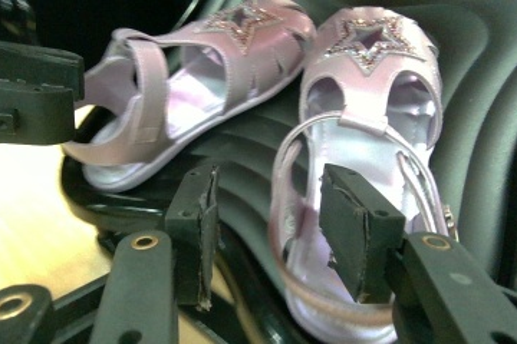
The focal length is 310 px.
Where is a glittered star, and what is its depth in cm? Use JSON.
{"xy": [372, 39], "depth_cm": 15.3}
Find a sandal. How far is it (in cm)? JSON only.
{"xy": [243, 46], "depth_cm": 17.9}
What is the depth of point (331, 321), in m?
0.108
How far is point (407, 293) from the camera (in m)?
0.069
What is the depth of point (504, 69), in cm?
17.2
